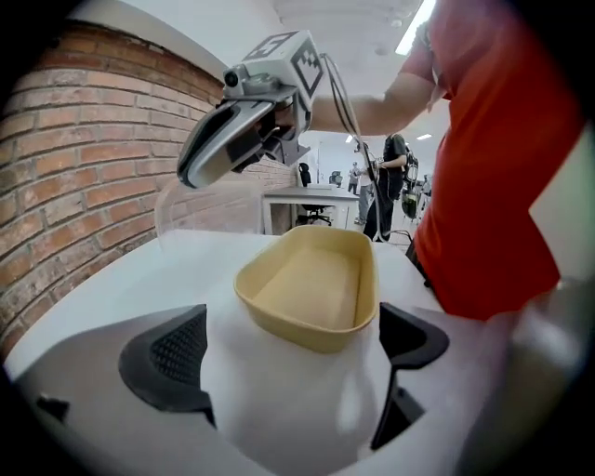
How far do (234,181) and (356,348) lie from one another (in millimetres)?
995

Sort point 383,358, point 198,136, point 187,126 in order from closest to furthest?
point 383,358 < point 198,136 < point 187,126

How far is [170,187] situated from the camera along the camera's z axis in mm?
417

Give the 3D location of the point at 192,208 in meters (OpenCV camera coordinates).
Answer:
(-0.479, -0.133, 0.545)

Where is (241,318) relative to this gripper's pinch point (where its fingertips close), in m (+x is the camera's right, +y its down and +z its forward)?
(-0.067, 0.030, 0.017)

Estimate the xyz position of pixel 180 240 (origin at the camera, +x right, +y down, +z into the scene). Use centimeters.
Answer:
(-30.5, 0.6, 30.2)

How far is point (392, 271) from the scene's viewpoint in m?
0.20

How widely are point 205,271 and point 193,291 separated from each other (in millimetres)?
44

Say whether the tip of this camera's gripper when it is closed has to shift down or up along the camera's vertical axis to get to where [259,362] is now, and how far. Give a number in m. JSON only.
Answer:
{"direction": "down", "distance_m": 0.046}

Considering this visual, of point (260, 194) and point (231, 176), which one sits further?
point (260, 194)

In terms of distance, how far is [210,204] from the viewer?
0.66m

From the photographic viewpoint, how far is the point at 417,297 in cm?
13.9

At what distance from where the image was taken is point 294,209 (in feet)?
7.84

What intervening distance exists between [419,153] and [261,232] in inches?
161.68

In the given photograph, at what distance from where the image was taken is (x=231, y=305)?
0.465 ft

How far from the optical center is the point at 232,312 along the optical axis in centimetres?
13.3

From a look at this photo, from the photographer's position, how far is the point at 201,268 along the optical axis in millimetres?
202

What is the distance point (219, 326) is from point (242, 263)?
0.12 metres

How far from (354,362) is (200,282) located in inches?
8.17

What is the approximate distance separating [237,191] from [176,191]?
1.524 feet

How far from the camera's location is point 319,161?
11.099 ft

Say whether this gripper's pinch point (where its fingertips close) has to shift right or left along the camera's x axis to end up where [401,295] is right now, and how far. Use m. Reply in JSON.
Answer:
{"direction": "right", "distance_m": 0.122}

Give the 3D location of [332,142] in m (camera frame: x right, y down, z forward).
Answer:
(0.865, -2.449, 3.163)

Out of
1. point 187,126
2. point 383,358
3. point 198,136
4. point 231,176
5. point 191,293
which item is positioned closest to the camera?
point 383,358

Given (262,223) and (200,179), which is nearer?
(200,179)

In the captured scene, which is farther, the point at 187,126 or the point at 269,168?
the point at 269,168

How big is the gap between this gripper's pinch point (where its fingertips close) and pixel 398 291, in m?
0.13
